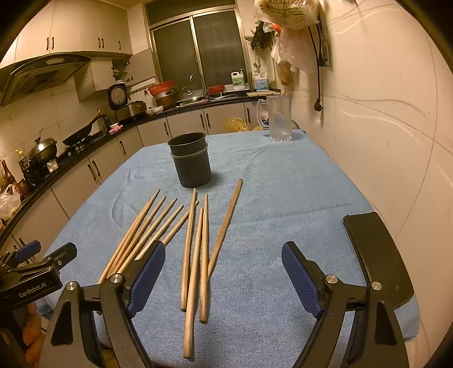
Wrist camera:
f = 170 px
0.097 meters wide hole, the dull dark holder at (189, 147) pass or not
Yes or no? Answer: Yes
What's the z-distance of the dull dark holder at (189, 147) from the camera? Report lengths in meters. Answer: 0.32 meters
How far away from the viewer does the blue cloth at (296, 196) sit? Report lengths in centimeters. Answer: 29 centimeters
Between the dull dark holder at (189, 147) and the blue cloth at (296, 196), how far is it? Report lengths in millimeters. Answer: 216 millimeters
